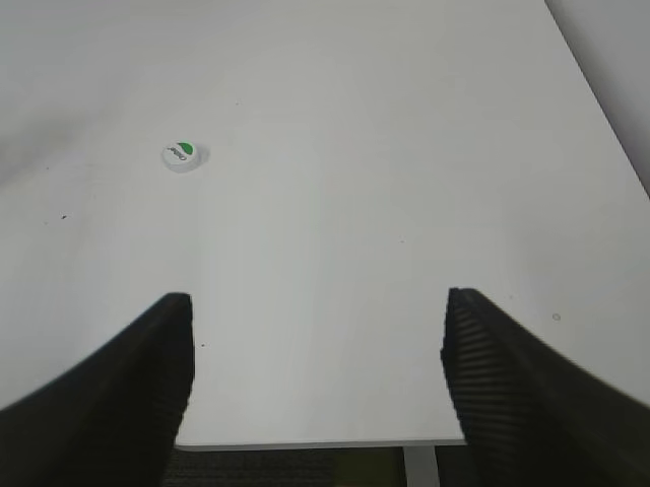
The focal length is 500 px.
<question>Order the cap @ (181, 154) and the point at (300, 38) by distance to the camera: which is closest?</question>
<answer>The cap @ (181, 154) is closer.</answer>
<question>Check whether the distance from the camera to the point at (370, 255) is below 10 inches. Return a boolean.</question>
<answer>false</answer>
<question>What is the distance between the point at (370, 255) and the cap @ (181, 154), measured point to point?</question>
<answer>Close to 7.7 inches.</answer>
